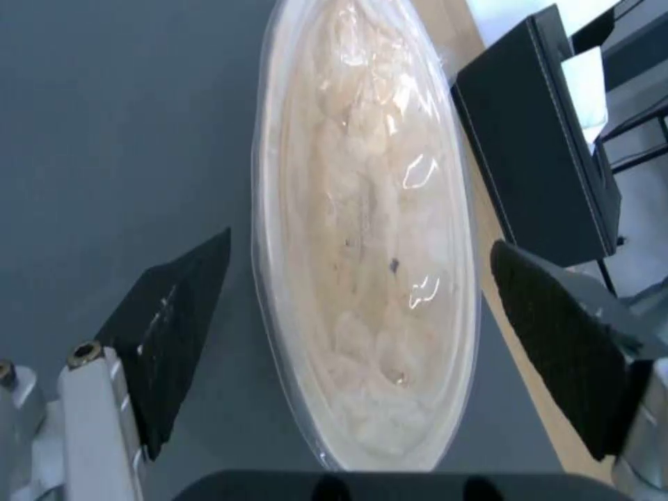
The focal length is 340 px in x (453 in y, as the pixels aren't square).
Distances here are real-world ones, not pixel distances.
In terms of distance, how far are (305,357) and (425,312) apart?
0.286 feet

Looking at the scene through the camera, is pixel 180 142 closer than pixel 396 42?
Yes

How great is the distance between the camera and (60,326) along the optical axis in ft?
0.426

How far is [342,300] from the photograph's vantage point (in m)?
0.186

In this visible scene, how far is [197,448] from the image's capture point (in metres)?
0.151

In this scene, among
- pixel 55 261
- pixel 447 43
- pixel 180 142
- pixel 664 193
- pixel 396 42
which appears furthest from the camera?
pixel 664 193

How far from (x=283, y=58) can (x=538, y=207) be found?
325mm

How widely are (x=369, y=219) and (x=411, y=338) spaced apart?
6.0cm

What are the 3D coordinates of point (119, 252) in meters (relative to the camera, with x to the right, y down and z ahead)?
(-0.094, 0.001, 0.147)

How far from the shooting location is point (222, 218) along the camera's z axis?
7.06 inches

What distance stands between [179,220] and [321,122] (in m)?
0.084

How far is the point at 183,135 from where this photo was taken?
175mm

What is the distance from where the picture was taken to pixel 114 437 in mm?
60

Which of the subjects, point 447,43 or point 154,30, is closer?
point 154,30

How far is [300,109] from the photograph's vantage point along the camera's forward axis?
0.554 feet

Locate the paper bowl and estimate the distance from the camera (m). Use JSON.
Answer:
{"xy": [365, 237], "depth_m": 0.206}

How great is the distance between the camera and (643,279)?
2456 mm

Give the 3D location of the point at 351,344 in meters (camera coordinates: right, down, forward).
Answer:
(0.009, 0.037, 0.175)
